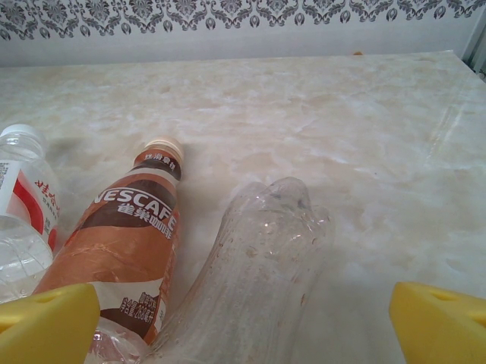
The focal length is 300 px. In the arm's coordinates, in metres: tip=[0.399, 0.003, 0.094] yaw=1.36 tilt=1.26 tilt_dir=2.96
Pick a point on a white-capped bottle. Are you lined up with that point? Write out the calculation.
White-capped bottle: at (23, 205)
Spot straight below the gripper: below the picture
Error right in the picture ≈ -0.132 m
Error up in the picture ≈ 0.075 m
Picture right, in the arm's axes = (cos(yaw), sin(yaw)) = (cos(1.36), sin(1.36)) = (0.209, 0.978)
Picture up, in the arm's axes = (-sin(yaw), cos(yaw)) = (-0.978, 0.209)
Move = error right · picture right + error up · picture up = -0.132 · (0.209, 0.978) + 0.075 · (-0.978, 0.209) = (-0.101, -0.113) m
New position = tip + move = (0.399, 0.003) + (-0.101, -0.113) = (0.298, -0.110) m
Distance to move = √((-0.101)² + (-0.113)²) = 0.152 m
Lined up (within 0.02 m)? 0.152 ≥ 0.02, so no
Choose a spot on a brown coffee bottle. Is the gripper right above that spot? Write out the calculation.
Brown coffee bottle: at (133, 243)
Spot straight below the gripper: below the picture
Error right in the picture ≈ -0.055 m
Error up in the picture ≈ 0.041 m
Picture right, in the arm's axes = (cos(yaw), sin(yaw)) = (cos(1.36), sin(1.36)) = (0.209, 0.978)
Picture up, in the arm's axes = (-sin(yaw), cos(yaw)) = (-0.978, 0.209)
Move = error right · picture right + error up · picture up = -0.055 · (0.209, 0.978) + 0.041 · (-0.978, 0.209) = (-0.052, -0.045) m
New position = tip + move = (0.399, 0.003) + (-0.052, -0.045) = (0.347, -0.042) m
Distance to move = √((-0.052)² + (-0.045)²) = 0.069 m
Lined up (within 0.02 m)? 0.069 ≥ 0.02, so no
